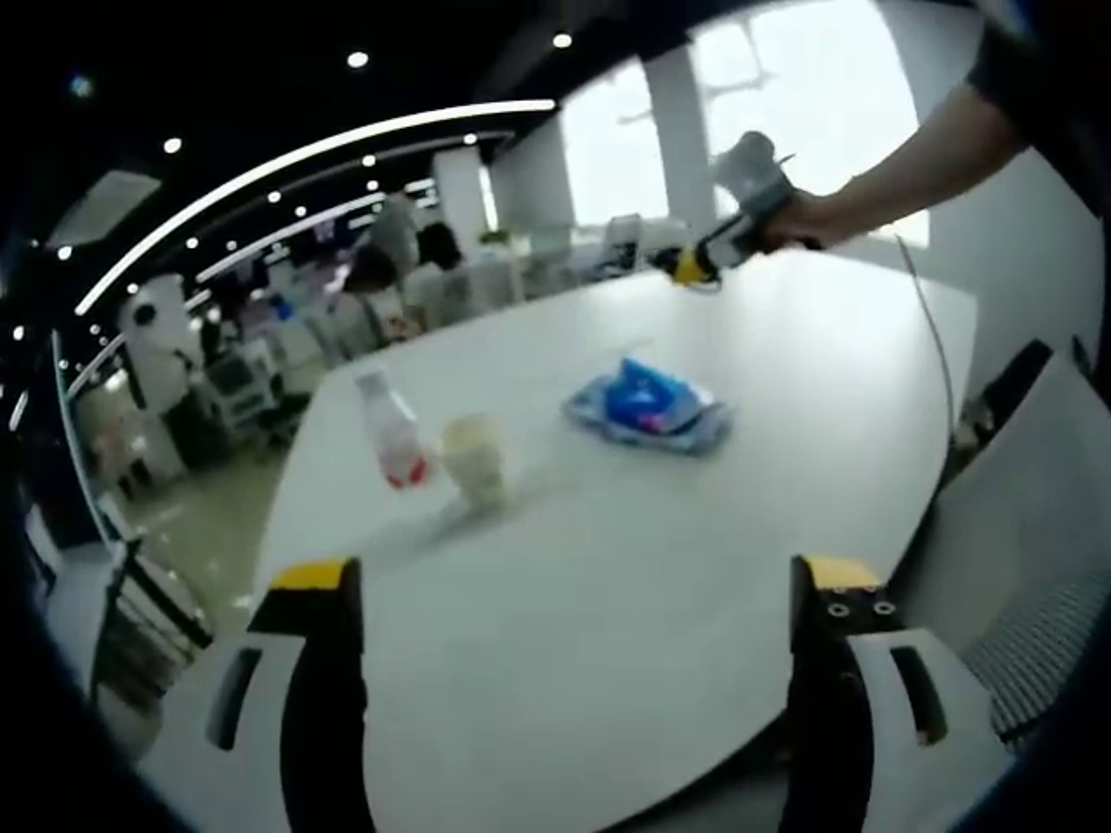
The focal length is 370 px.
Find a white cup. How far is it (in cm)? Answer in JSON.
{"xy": [473, 455], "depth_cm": 32.5}
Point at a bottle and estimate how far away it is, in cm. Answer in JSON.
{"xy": [391, 424], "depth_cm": 29.4}
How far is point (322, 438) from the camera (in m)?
0.576
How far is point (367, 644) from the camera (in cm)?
22.7
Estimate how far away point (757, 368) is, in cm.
53.9
